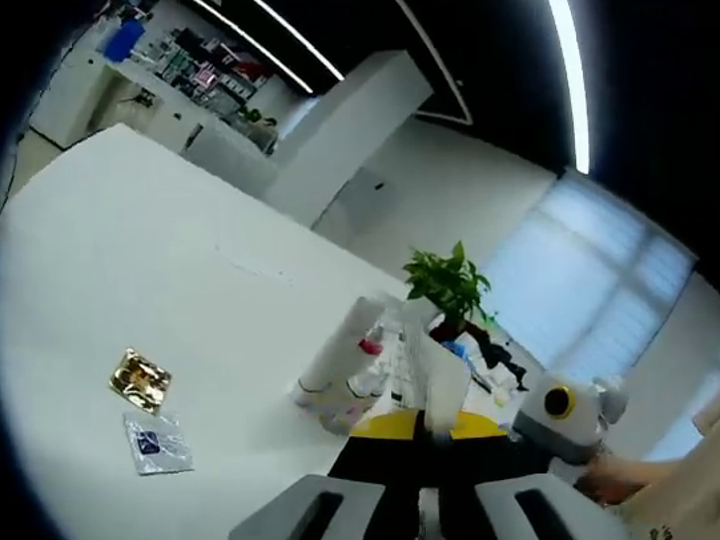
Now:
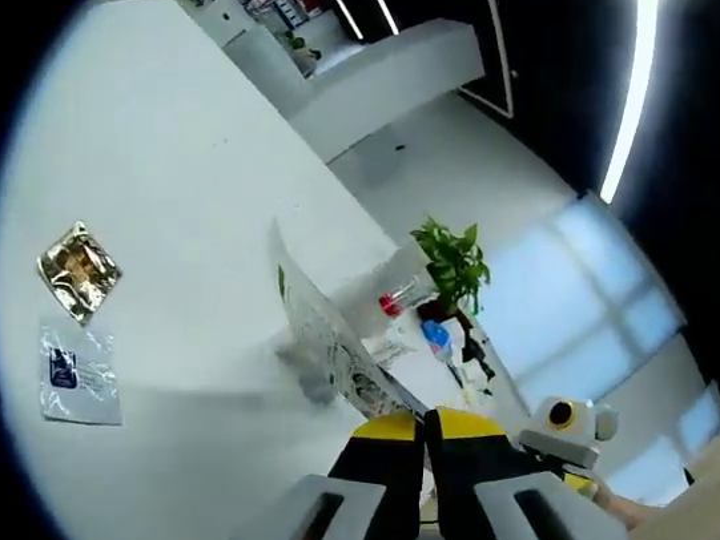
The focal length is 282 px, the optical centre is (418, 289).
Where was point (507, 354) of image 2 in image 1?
[534, 348]
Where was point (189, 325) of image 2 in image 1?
[229, 396]
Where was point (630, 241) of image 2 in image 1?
[620, 201]
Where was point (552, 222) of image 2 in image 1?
[542, 209]
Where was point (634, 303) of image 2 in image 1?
[642, 260]
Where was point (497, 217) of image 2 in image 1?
[490, 221]
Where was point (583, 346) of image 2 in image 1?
[606, 318]
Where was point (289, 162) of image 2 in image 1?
[275, 242]
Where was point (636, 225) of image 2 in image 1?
[618, 186]
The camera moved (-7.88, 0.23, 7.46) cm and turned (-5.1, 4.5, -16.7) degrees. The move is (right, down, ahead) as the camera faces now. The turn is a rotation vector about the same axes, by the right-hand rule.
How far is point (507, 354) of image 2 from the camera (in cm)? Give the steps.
Match in image 1: (534, 348)
Lens distortion: too large to triangulate
Estimated depth ~ 217.4 cm
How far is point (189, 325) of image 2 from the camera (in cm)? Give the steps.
Match in image 1: (229, 396)
Lens distortion: too large to triangulate
Estimated depth ~ 17.3 cm
